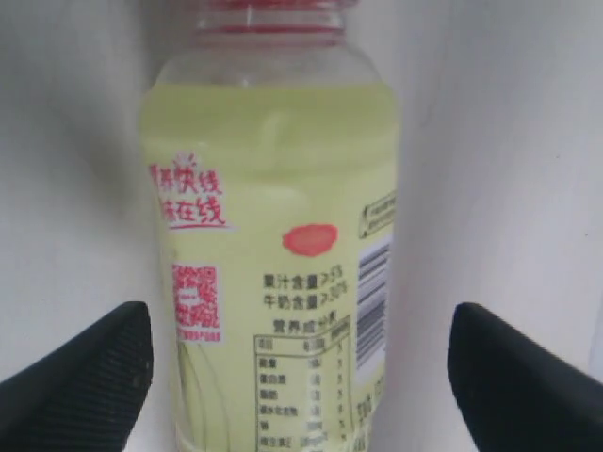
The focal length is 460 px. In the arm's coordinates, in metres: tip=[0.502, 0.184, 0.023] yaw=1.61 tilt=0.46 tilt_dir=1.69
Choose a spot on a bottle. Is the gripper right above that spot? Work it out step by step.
Bottle: pixel (273, 263)
Spot straight below the gripper: (297, 331)
Error right in the image ~ -0.012 m
Error up in the image ~ 0.026 m
Image right, in the arm's axes = (cos(yaw), sin(yaw)) = (cos(1.61), sin(1.61)) = (-0.039, 0.999)
Image up, in the arm's axes = (-sin(yaw), cos(yaw)) = (-0.999, -0.039)
Move = error right * image right + error up * image up = -0.012 * (-0.039, 0.999) + 0.026 * (-0.999, -0.039) = (-0.026, -0.013) m
New position = tip + move = (0.502, 0.184) + (-0.026, -0.013) = (0.476, 0.171) m
Length of the move = sqrt((-0.026)**2 + (-0.013)**2) = 0.029 m
Lined up (within 0.02 m)? 0.029 >= 0.02, so no
